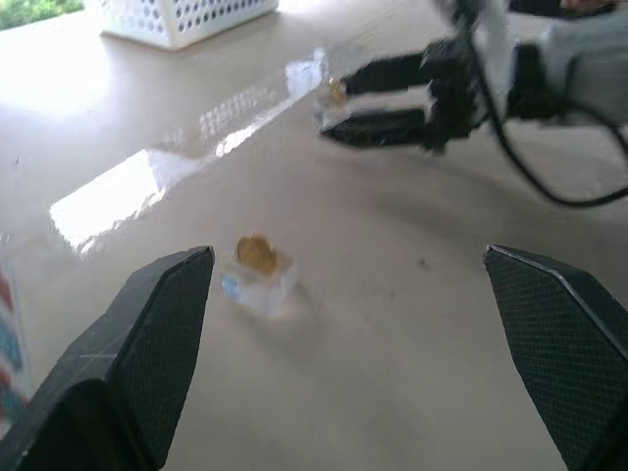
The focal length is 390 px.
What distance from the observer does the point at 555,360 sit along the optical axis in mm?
72

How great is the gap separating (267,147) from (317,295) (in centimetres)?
15.2

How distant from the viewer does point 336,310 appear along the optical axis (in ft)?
0.663

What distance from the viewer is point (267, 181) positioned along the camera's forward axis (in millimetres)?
280

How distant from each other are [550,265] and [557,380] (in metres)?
0.022

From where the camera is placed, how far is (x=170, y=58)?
0.472 metres

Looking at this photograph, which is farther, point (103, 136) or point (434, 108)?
point (103, 136)

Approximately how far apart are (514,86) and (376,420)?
0.678ft

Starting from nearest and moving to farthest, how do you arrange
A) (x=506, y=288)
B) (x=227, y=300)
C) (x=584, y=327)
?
(x=584, y=327) < (x=506, y=288) < (x=227, y=300)

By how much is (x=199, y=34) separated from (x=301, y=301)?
0.444 meters

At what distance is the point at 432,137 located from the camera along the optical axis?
0.824 ft

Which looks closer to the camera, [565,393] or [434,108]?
[565,393]

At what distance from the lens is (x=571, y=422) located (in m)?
0.067

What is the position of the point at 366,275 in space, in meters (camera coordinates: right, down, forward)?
(0.029, 0.022, 0.219)

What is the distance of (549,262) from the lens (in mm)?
79

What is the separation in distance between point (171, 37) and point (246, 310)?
0.419 m

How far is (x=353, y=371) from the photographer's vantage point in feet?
0.579

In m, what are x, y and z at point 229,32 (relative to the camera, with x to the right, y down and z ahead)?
(-0.119, -0.285, 0.534)

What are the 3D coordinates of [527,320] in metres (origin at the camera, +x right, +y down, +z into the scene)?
(0.046, 0.018, 0.082)

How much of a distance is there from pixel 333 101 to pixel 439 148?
9.5 centimetres

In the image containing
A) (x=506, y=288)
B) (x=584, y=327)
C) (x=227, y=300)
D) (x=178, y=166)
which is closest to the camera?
(x=584, y=327)

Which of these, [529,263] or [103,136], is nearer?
[529,263]

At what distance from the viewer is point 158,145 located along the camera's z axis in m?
0.320
